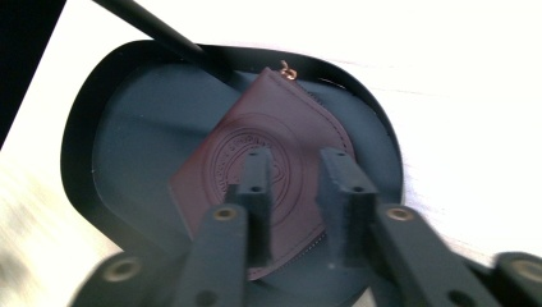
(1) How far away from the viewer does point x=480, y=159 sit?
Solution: 130 millimeters.
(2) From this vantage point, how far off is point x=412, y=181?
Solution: The camera is 141 millimeters from point x=412, y=181.
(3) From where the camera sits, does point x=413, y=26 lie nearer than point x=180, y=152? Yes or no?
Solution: Yes
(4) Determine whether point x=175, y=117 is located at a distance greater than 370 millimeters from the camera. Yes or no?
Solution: No
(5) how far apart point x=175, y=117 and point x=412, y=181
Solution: I get 183 millimeters.
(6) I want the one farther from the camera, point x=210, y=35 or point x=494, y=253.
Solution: Point x=210, y=35, I'd say.
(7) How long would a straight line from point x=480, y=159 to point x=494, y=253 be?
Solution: My estimate is 42 millimeters.
